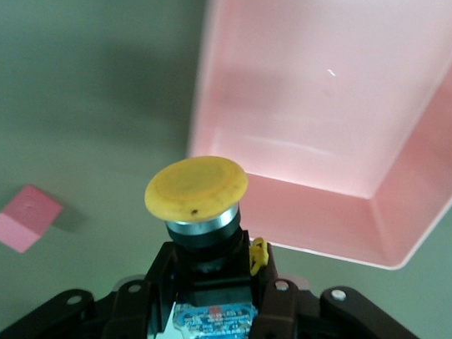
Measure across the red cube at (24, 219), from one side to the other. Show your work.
Physical span ~ 6.2 cm
Opposite edges: (7, 204), (42, 236)
Apparent span = sqrt((42 - 7)**2 + (236 - 204)**2) = 47 px
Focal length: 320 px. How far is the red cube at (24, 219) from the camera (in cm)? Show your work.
Distance from the camera = focal length * physical span / apparent span = 320 * 6.2 / 47 = 42.2 cm
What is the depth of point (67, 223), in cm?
51.3
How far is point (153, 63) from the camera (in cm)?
35.1
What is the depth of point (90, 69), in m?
0.363
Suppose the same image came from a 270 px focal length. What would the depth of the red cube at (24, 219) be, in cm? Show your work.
Distance from the camera = focal length * physical span / apparent span = 270 * 6.2 / 47 = 35.6 cm
